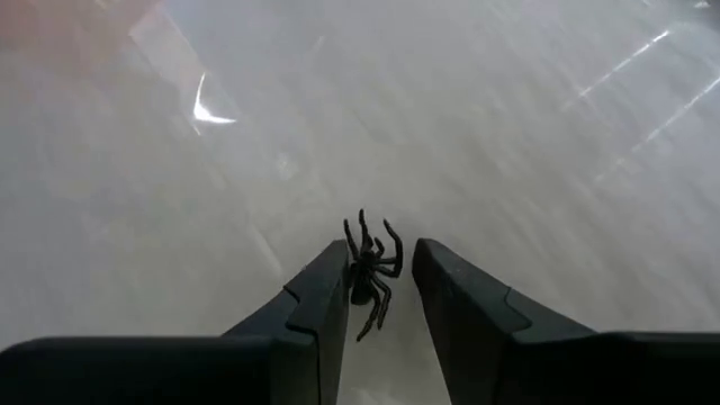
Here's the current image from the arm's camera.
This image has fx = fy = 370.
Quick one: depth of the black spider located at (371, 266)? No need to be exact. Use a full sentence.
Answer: In this image, the depth of the black spider located at (371, 266) is roughly 11 centimeters.
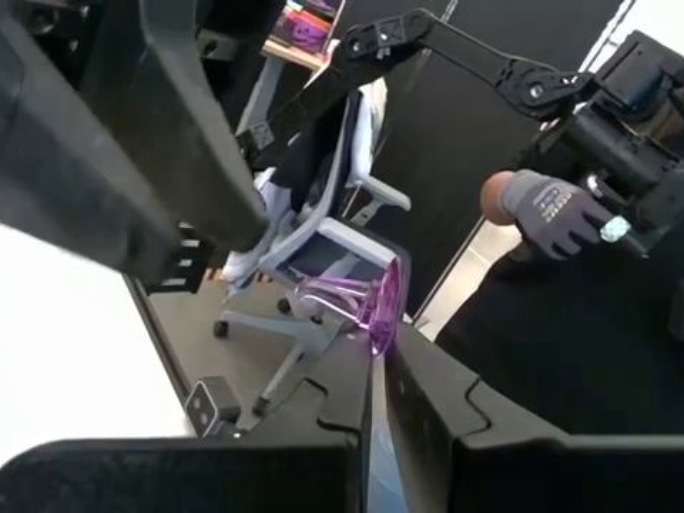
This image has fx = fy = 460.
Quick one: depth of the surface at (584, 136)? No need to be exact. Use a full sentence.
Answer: In this image, the depth of the surface at (584, 136) is roughly 37 centimeters.
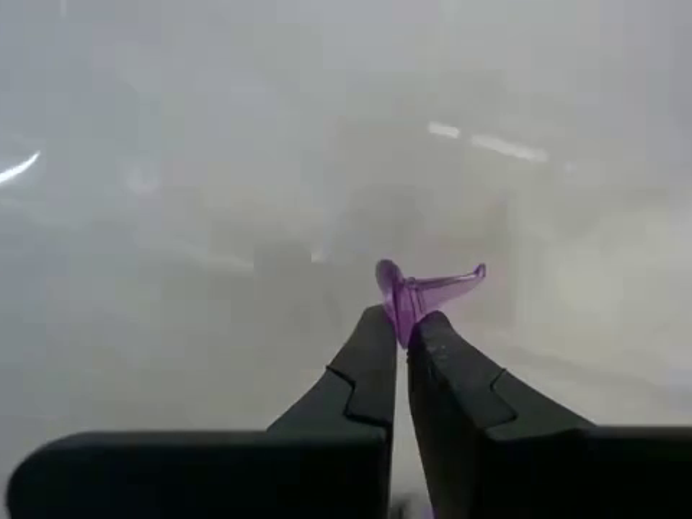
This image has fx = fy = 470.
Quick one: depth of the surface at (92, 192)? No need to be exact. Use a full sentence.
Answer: In this image, the depth of the surface at (92, 192) is roughly 19 centimeters.
